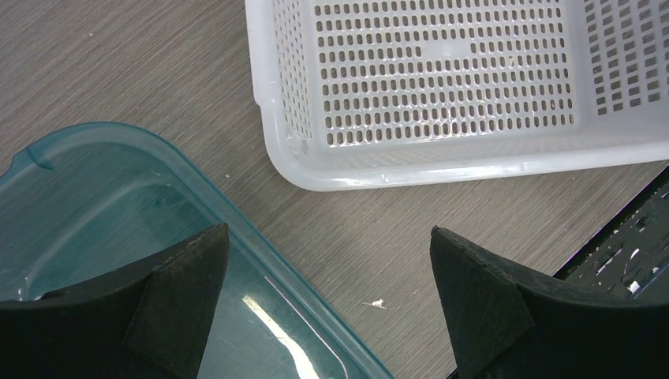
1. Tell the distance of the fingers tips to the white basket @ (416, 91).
Roughly 236 mm
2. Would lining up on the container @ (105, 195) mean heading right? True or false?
False
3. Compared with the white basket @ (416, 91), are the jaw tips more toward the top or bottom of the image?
Bottom
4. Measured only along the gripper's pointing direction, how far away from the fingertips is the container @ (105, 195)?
Roughly 116 mm
